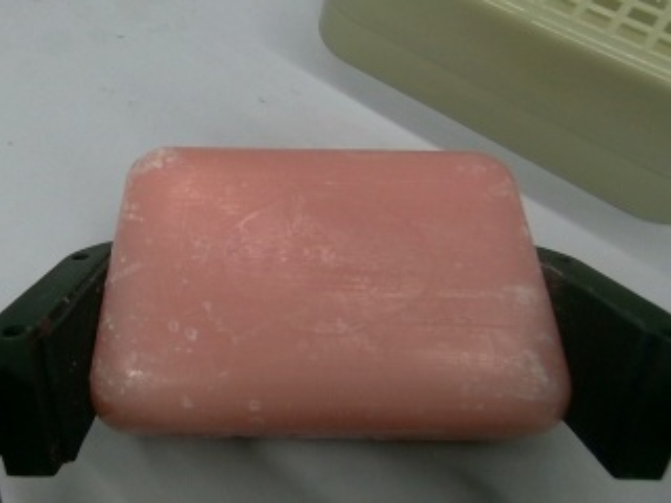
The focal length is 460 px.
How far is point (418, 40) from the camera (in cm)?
11.8
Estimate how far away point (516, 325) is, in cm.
6.8
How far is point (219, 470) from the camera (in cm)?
8.8
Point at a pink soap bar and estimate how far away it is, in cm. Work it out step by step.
Position in the image: (328, 309)
Edges: (104, 290), (545, 296)
Apparent span = √((545 − 104)² + (296 − 290)²) = 441 px
Real span ≈ 7.0 cm
Distance from the camera = focal length × real span ÷ apparent span = 460 × 7.0 ÷ 441 = 7.3 cm
